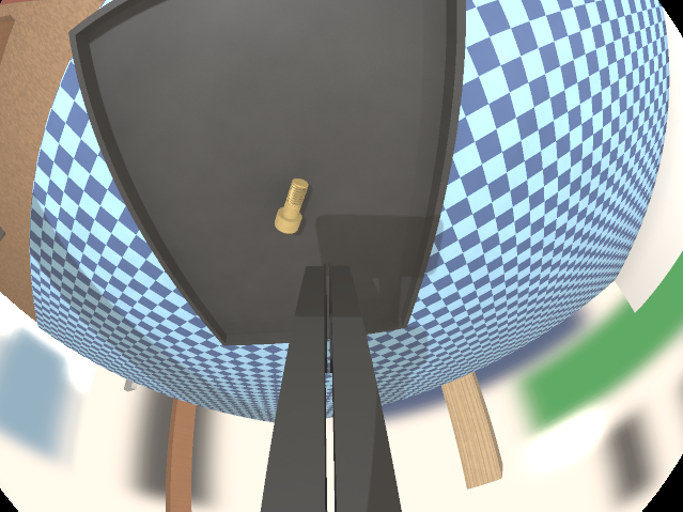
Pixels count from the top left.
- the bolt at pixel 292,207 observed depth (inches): 5.6
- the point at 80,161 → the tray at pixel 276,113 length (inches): 5.9
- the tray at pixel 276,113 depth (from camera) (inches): 4.5
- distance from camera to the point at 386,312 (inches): 10.3
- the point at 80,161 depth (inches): 4.0
